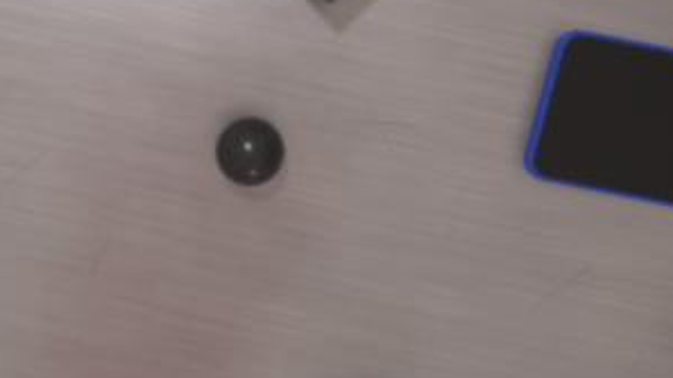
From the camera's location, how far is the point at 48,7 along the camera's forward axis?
39.2cm

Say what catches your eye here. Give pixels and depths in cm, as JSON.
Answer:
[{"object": "ball", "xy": [250, 150], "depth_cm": 38.3}]

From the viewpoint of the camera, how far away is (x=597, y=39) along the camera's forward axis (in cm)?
41.5

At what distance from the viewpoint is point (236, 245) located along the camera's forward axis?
16.59 inches

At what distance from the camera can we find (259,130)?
387 mm

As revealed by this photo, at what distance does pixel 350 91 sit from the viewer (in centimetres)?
41.5
